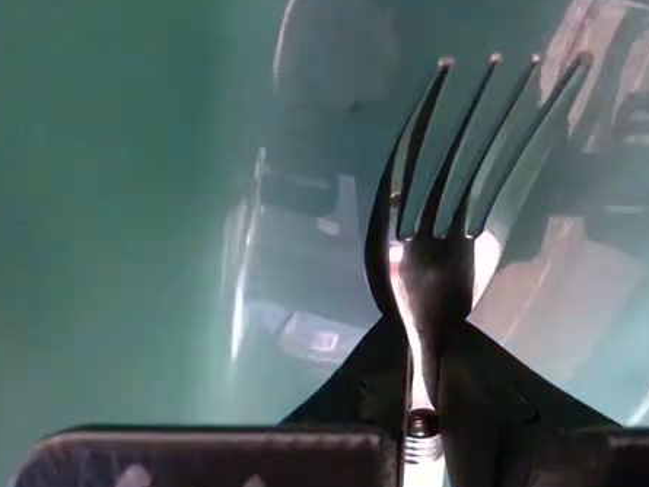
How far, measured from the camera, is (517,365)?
73 millimetres

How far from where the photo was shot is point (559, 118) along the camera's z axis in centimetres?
8.9

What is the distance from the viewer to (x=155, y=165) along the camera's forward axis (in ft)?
0.368

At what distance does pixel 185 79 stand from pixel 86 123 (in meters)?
0.028

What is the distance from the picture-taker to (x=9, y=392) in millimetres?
175

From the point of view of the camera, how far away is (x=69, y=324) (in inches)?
5.85

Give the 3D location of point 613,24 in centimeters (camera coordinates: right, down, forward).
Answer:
(5.1, -3.9, 7.8)

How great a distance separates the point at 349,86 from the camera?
0.093m

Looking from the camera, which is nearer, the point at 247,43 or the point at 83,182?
the point at 247,43

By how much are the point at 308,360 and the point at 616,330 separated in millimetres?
81

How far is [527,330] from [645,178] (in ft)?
0.147

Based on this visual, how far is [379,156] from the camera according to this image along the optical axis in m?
0.099

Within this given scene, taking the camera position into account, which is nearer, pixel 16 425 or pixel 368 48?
pixel 368 48

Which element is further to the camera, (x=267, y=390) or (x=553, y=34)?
(x=267, y=390)

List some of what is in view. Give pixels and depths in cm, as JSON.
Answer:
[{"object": "silver-headed fork", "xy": [439, 247], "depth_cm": 10.2}, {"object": "tines", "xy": [480, 130], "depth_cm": 9.3}]

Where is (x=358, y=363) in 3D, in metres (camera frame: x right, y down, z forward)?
(0.006, 0.019, 0.076)

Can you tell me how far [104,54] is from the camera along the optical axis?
10.2 centimetres

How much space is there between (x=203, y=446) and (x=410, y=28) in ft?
0.252
